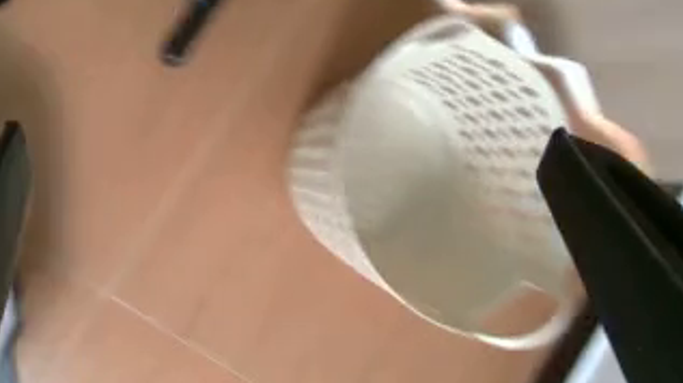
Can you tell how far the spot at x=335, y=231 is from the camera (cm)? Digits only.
106.7
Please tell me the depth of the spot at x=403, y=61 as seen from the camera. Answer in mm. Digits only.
1128
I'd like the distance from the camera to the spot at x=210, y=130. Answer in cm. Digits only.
121.7
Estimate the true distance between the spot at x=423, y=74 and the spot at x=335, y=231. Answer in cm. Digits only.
34.1
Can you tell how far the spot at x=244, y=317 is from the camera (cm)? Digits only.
126.5
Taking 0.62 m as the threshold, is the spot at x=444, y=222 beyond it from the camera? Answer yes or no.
Yes
